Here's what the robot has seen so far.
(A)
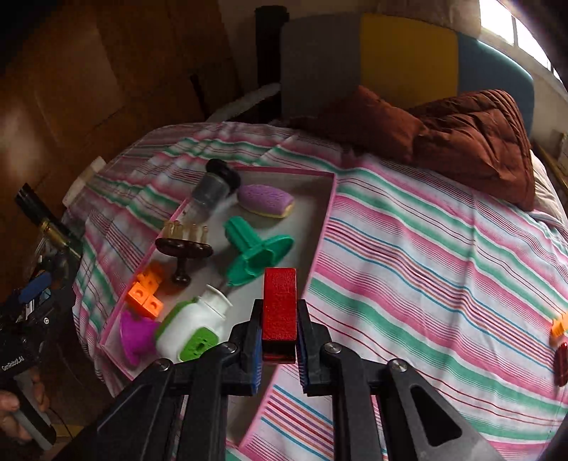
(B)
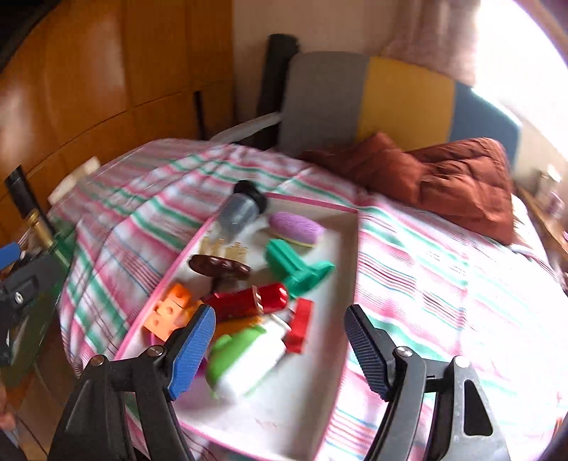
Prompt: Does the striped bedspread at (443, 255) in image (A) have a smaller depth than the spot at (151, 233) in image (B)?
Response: Yes.

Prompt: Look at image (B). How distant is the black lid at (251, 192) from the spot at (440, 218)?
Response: 35.5cm.

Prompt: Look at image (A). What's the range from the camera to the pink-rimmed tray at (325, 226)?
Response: 20.7cm.

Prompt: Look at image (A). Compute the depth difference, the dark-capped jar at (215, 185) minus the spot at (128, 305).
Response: 7.3cm.

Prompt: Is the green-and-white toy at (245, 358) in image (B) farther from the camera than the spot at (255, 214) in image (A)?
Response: No.

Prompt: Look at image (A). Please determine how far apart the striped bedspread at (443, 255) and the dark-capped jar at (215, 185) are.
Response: 29.7cm.

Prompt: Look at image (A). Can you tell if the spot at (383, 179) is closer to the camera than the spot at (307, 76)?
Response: Yes.

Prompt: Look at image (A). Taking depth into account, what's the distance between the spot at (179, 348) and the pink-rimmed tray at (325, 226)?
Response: 16.8cm.

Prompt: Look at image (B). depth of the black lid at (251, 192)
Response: 28.1cm.

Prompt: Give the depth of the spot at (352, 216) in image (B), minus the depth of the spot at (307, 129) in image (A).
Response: -10.3cm.

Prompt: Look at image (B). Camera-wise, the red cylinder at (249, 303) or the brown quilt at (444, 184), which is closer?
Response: The red cylinder.

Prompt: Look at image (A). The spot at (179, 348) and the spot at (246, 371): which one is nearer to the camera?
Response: The spot at (246, 371).

